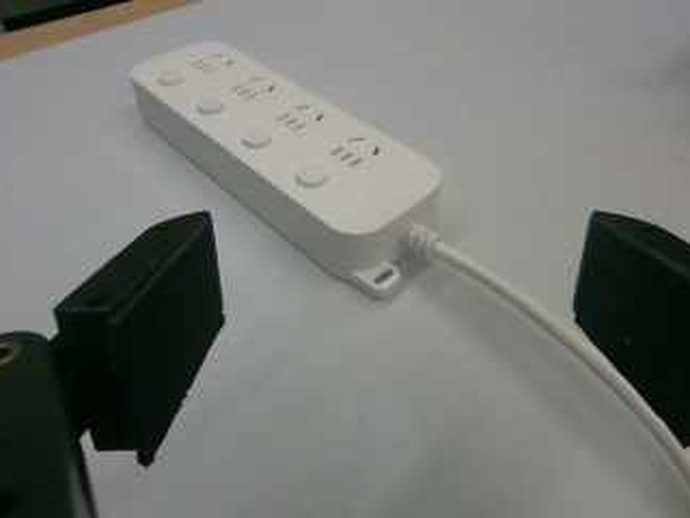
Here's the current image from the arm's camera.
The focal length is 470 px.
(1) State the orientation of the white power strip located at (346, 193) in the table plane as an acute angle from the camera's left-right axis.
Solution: approx. 46 deg
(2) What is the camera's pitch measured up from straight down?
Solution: approx. 41 deg
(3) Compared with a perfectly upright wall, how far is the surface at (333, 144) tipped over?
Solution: approx. 90 deg
